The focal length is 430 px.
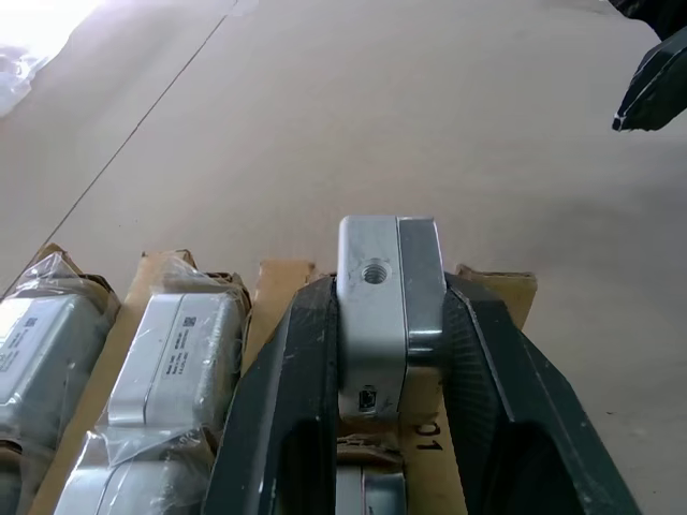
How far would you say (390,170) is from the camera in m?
0.233

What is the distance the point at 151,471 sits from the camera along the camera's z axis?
88 mm

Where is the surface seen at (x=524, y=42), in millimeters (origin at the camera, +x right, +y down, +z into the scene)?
(145, -175, 334)

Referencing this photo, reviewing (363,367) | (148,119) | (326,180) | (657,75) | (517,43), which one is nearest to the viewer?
(363,367)

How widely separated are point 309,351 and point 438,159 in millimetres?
195

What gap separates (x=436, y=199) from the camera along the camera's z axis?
0.710 ft

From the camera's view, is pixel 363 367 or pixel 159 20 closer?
pixel 363 367

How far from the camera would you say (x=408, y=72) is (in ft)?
1.003

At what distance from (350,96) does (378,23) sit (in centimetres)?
13.7

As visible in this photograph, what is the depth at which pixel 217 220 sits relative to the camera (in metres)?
0.213

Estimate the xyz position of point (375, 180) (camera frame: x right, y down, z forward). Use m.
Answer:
(0.017, -0.043, 0.227)

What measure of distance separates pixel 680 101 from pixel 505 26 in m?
0.268

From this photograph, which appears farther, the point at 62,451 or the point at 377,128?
the point at 377,128

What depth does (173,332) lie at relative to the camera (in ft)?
0.367

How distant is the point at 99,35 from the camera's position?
0.378 m

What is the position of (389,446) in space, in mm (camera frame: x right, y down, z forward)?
(10, 41, 92)

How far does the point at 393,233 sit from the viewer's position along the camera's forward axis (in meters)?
0.090

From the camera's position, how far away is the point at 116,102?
0.298 meters

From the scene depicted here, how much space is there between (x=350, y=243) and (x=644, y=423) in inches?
4.86

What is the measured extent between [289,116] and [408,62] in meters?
0.110

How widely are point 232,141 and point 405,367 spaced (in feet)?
0.716

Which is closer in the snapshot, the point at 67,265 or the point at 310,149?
the point at 67,265

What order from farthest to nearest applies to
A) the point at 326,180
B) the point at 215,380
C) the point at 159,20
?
the point at 159,20 → the point at 326,180 → the point at 215,380
